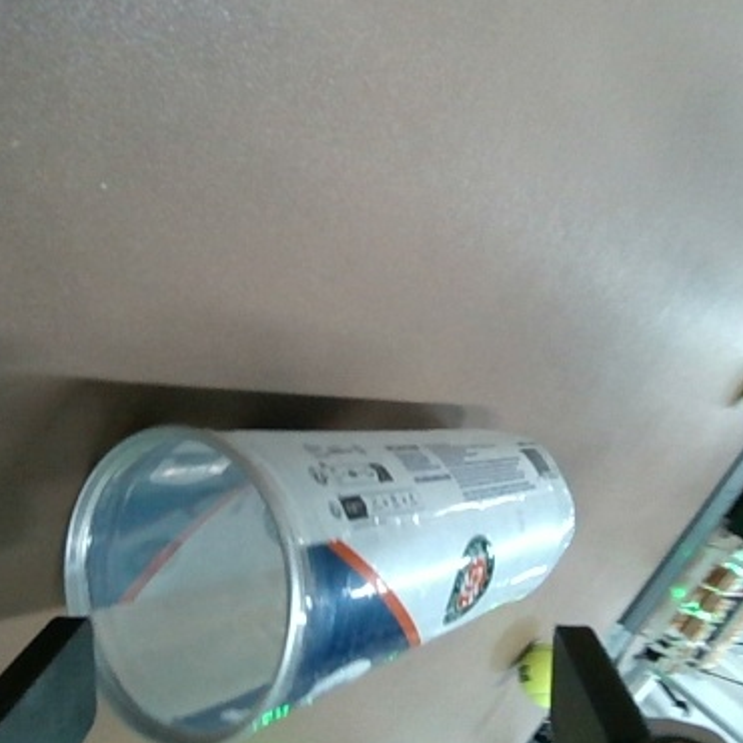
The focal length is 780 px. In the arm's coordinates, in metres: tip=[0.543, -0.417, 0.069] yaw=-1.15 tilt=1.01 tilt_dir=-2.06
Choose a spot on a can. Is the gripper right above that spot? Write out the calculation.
Can: pixel (249, 569)
Going straight down, the gripper lands at: (287, 629)
Error right in the picture ≈ 0.010 m (measured parallel to the ground, though from here the point appears left of the landing spot)
Error up in the picture ≈ -0.025 m (measured parallel to the ground, though from here the point appears above the landing spot)
Picture right, in the arm's axes = (cos(yaw), sin(yaw)) = (cos(-1.15), sin(-1.15)) = (0.408, -0.913)
Picture up, in the arm's axes = (-sin(yaw), cos(yaw)) = (0.913, 0.408)
Move = error right * picture right + error up * picture up = 0.010 * (0.408, -0.913) + (-0.025) * (0.913, 0.408) = (-0.019, -0.019) m
New position = tip + move = (0.543, -0.417) + (-0.019, -0.019) = (0.524, -0.436) m
Distance to move = sqrt((-0.019)^2 + (-0.019)^2) = 0.027 m
Lined up (within 0.02 m)? 0.027 >= 0.02, so no
